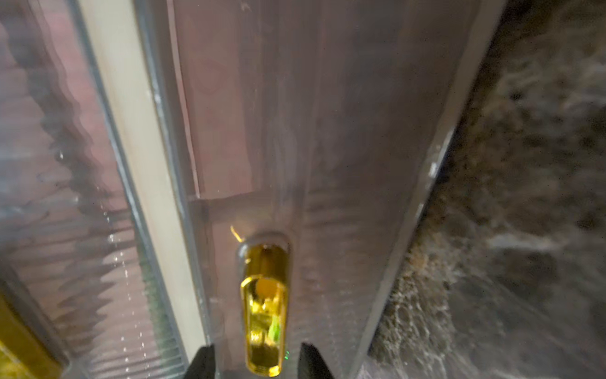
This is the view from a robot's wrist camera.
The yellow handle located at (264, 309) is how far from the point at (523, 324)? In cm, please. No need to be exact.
Approx. 7 cm.
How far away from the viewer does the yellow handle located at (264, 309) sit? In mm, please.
Approx. 82 mm.
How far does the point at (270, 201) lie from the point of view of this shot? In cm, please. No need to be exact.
Approx. 8 cm.
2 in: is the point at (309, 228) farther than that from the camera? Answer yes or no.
Yes.
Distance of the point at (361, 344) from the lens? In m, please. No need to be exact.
Approx. 0.15 m.
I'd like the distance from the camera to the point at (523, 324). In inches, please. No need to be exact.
Approx. 4 in.
